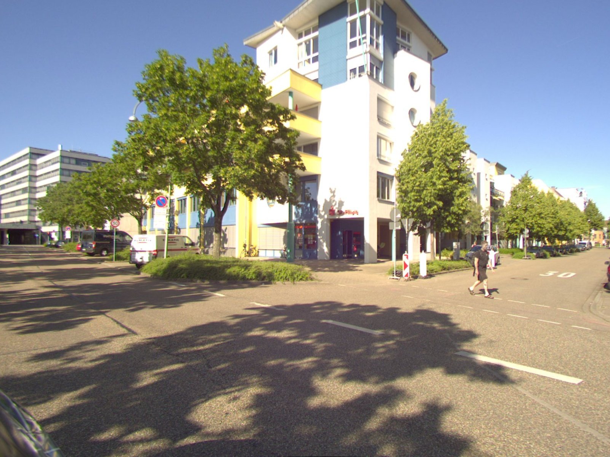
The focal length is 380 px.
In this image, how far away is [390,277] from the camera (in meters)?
17.3

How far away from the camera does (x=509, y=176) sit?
62201 mm

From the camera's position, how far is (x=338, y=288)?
13.7 metres

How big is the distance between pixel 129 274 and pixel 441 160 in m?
17.5

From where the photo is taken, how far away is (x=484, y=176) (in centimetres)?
5126

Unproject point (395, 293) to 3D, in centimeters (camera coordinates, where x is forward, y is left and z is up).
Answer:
(1238, -298, -208)

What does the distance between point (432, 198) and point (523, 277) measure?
6.08 m

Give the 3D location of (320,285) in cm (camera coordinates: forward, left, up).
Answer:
(1474, -63, -215)

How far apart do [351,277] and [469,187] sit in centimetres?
894

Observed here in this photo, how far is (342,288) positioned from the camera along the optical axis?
13663 millimetres

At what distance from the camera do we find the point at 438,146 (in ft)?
68.9

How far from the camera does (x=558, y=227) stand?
2154 inches

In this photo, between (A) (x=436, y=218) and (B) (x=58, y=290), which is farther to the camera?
(A) (x=436, y=218)

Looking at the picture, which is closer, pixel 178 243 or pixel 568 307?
pixel 568 307

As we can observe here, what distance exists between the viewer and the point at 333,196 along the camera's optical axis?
2761 cm

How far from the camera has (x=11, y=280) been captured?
16088 millimetres

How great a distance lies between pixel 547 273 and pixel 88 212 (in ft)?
138

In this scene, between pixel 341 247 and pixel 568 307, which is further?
pixel 341 247

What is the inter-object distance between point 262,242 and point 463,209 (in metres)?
17.1

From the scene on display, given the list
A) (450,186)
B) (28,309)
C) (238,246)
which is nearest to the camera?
(28,309)

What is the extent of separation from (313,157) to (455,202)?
1102 cm

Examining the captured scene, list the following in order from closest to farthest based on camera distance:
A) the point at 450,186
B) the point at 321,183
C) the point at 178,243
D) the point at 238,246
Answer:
the point at 450,186, the point at 178,243, the point at 321,183, the point at 238,246

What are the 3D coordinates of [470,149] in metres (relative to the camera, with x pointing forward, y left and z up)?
(20.60, -9.17, 4.25)
